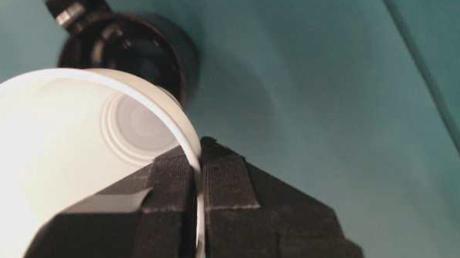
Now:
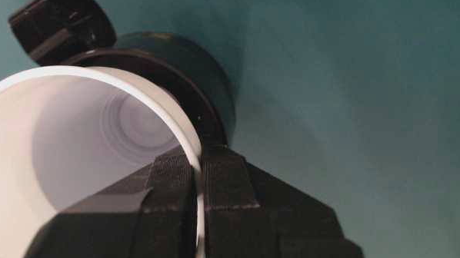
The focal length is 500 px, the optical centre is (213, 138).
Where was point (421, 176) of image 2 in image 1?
[341, 107]
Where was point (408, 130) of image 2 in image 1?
[326, 73]
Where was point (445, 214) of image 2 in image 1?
[362, 135]
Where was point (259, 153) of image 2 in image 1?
[223, 100]
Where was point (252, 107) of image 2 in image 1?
[215, 65]
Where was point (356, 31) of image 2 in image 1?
[280, 5]
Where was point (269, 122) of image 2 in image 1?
[228, 76]
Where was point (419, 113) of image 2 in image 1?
[332, 60]
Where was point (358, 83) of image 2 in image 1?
[287, 42]
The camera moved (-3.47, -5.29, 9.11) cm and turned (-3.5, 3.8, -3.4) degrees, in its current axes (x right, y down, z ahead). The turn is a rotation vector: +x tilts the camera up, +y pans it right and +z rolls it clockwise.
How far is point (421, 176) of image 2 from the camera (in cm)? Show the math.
Same point in image 1: (341, 107)
Lens distortion: small
With the camera's turn undone = (341, 107) rotated by (3.5, -3.8, 3.4) degrees = (309, 83)
Disparity in x = 309 - 421 = -112 px
Pixels from centre = 309 - 213 = 96 px
Depth = (focal length * move right - pixels from centre * move ahead) / disparity = (500 * (-3.47) - 96 * 9.11) / (-112) = (-1735 - 874.56) / (-112) = -2609.56 / (-112) = 23.3 cm
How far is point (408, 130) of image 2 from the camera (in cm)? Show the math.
Same point in image 1: (326, 73)
Lens distortion: small
With the camera's turn undone = (326, 73) rotated by (3.5, -3.8, 3.4) degrees = (297, 49)
Disparity in x = 297 - 408 = -111 px
Pixels from centre = 297 - 213 = 84 px
Depth = (focal length * move right - pixels from centre * move ahead) / disparity = (500 * (-3.47) - 84 * 9.11) / (-111) = (-1735 - 765.24) / (-111) = -2500.24 / (-111) = 22.5 cm
